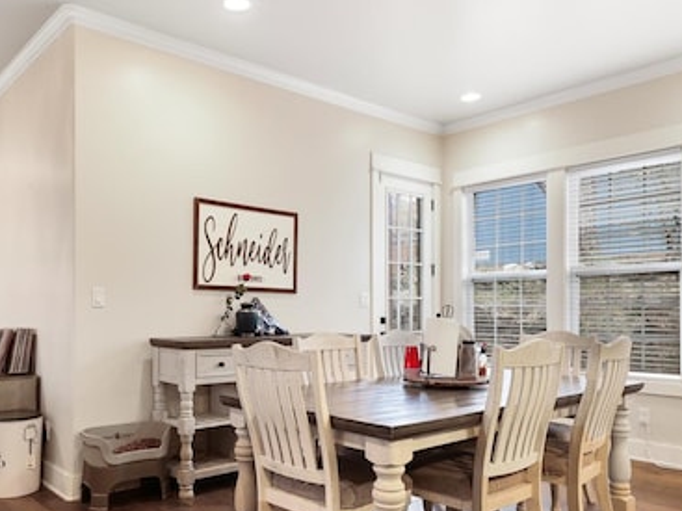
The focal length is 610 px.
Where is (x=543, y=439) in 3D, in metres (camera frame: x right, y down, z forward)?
(0.80, 0.74, 2.48)

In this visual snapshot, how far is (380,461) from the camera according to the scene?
200 cm

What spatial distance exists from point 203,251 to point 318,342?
1.28 m

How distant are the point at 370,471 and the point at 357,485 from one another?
0.54 feet

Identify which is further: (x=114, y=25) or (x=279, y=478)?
(x=114, y=25)

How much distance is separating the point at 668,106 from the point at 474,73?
4.42 feet

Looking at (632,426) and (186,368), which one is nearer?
(186,368)

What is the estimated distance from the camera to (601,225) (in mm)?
4940

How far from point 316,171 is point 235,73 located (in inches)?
38.6

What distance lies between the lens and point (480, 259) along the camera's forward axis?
5.69m

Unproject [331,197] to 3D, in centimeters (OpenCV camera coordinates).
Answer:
(-9, -45, 493)

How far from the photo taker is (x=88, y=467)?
320cm

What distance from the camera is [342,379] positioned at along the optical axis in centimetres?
325

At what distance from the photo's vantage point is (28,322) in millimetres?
3953

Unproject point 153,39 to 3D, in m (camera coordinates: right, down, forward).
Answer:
(-1.19, -1.35, 3.85)

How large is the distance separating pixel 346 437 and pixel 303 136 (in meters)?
3.06

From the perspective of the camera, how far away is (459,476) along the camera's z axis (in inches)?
92.3

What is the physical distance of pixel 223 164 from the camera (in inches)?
165

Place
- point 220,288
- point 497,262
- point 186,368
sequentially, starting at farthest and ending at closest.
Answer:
point 497,262, point 220,288, point 186,368

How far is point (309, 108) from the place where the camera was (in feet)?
15.9

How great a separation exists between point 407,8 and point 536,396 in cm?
238

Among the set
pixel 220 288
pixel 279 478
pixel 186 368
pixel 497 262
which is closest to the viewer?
pixel 279 478

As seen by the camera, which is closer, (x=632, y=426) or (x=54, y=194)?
(x=54, y=194)
